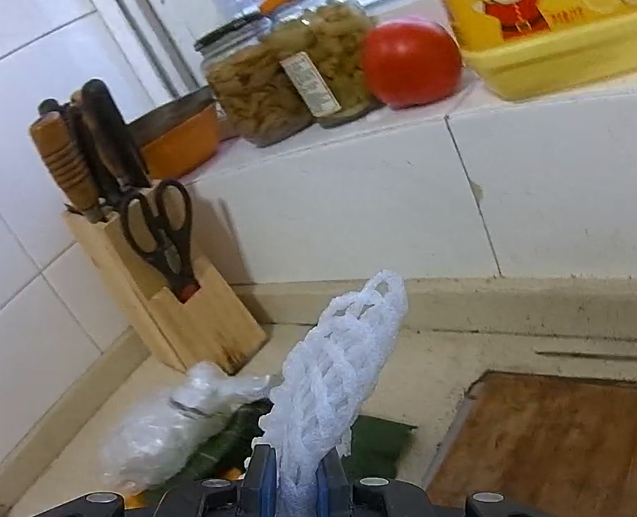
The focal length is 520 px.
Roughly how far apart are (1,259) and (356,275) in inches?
15.57

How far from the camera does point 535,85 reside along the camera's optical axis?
0.922 ft

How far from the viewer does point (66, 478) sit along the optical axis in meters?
0.48

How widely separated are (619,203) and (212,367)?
28.7cm

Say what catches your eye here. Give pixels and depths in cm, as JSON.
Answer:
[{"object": "counter", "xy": [440, 347], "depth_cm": 40.5}]

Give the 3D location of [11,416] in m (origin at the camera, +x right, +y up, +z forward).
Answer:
(-0.353, -0.170, 0.510)

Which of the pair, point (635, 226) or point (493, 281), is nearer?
point (635, 226)

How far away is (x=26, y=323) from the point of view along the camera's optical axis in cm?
53.9

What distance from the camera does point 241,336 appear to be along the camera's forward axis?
20.23 inches

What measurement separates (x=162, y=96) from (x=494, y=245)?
504 millimetres

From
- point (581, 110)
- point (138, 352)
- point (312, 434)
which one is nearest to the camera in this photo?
point (312, 434)

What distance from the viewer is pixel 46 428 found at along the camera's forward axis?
528mm

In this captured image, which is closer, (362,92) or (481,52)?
(481,52)

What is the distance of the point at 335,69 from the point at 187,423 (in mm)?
280

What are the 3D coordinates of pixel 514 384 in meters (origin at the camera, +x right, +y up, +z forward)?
(0.122, -0.075, 0.303)

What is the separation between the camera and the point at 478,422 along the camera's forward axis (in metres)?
0.29

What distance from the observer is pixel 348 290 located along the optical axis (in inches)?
18.25

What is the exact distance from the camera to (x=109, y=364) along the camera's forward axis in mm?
597
